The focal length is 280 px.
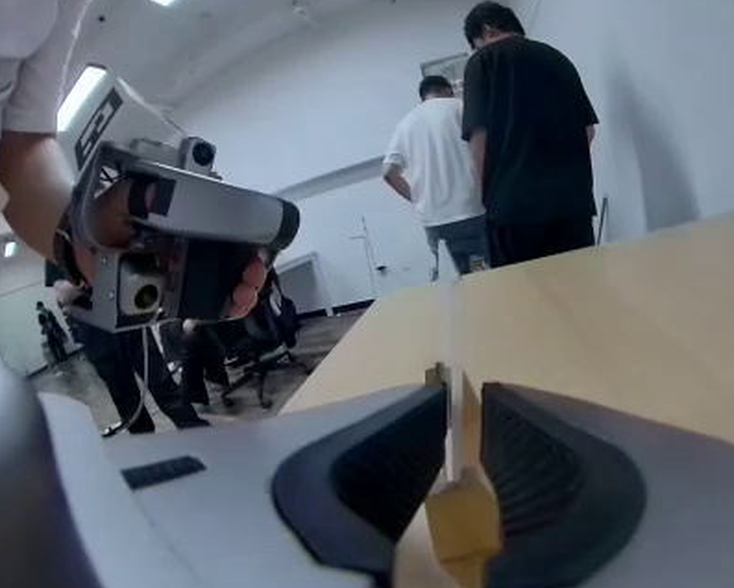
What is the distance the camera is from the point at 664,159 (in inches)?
20.93

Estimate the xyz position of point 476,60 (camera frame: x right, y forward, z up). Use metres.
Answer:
(0.299, 0.657, 0.747)

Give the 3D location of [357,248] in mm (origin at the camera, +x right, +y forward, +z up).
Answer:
(-100, 2802, 443)

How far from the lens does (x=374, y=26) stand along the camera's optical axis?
1914mm

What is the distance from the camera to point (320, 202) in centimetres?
276.5

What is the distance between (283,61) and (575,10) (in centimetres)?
267.2

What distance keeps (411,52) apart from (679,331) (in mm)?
2750

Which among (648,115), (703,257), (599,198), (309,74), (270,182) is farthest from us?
(270,182)

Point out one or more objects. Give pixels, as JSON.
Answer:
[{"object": "wooden holder", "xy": [459, 518]}, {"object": "thin card", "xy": [452, 324]}]

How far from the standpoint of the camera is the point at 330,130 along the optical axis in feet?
7.930

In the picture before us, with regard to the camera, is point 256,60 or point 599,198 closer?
point 599,198

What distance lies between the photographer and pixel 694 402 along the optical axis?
0.096m

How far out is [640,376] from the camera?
140 millimetres

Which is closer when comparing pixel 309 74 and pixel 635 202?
pixel 635 202

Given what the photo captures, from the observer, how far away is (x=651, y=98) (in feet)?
1.558

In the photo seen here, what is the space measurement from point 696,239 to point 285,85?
324.6 centimetres

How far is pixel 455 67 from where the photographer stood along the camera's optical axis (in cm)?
181.0

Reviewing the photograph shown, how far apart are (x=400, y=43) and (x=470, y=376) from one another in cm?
279.6
